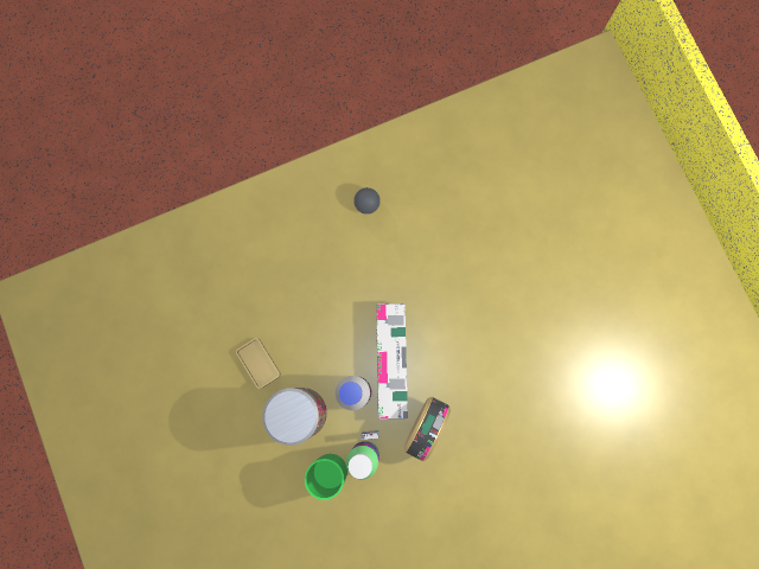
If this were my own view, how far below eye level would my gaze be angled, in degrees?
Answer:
81 degrees
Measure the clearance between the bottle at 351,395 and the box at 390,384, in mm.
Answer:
9 mm
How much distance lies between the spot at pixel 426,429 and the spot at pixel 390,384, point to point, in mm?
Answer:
90 mm
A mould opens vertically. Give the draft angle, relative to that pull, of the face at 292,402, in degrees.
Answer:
90 degrees
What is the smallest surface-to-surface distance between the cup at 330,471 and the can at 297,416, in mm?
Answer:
30 mm
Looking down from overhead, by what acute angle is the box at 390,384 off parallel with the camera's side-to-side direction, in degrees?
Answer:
89 degrees
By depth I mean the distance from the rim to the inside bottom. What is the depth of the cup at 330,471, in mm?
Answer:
72 mm
